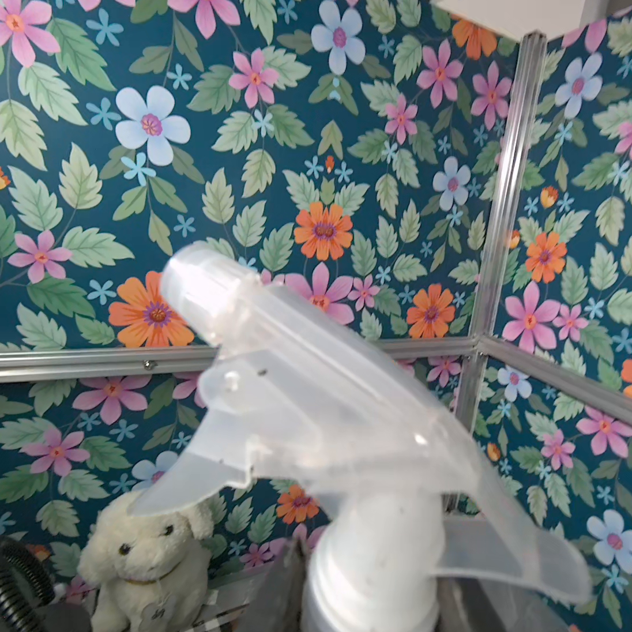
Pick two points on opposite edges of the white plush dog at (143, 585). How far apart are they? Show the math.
True span ~ 18.6 cm
Edges: (81, 575), (205, 596)
Span in pixels = sqrt((205 - 81)**2 + (596 - 575)**2) = 126 px
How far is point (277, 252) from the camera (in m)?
0.62
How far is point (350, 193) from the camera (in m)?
0.65
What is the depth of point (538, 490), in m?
0.74
